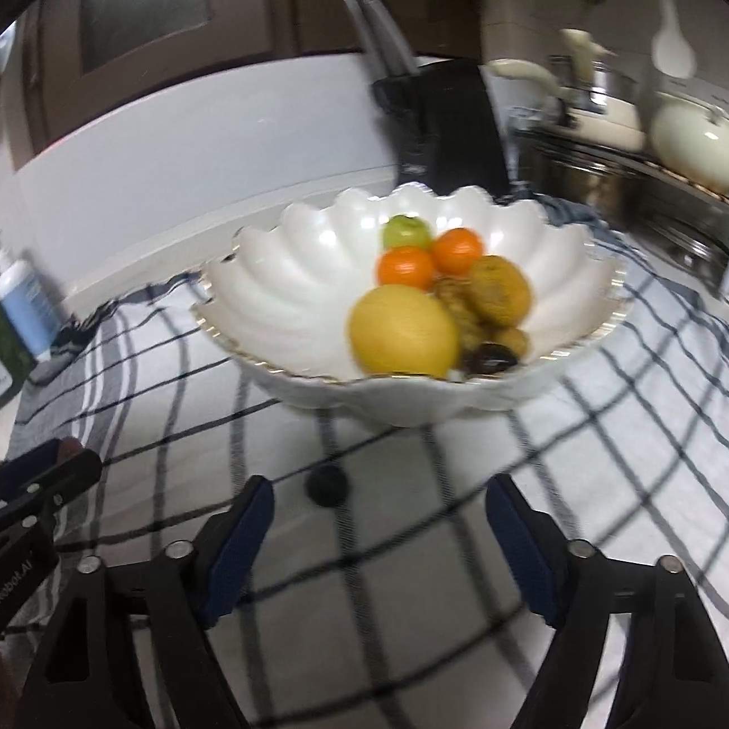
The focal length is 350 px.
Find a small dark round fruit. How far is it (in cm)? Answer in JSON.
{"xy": [490, 358], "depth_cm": 17.3}
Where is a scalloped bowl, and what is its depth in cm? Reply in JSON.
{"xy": [282, 302], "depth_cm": 26.2}
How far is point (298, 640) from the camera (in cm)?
11.4
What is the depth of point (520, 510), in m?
0.083
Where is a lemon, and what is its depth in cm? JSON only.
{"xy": [400, 330], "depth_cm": 16.5}
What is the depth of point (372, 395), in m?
0.125
